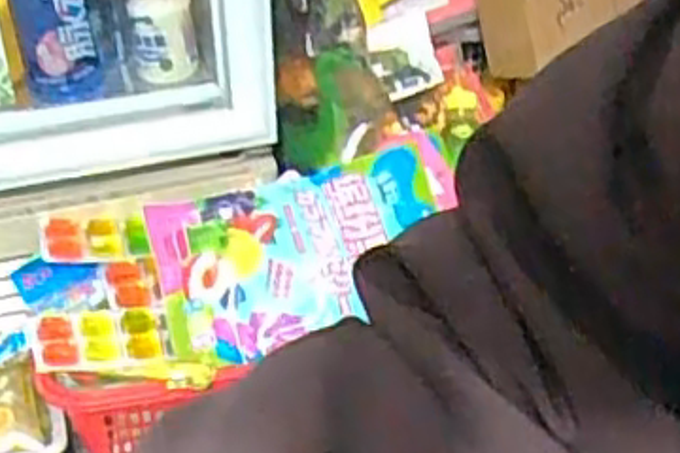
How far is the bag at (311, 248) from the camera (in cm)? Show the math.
Opposite edges: (160, 282), (452, 198)
Real size ≈ 25.6 cm
Size in pixels = √((452 - 160)² + (282 - 198)²) = 304 px
Focal length ≈ 1100 px
Depth = focal length · real size / size in pixels = 1100 · 25.6 / 304 = 92.6 cm
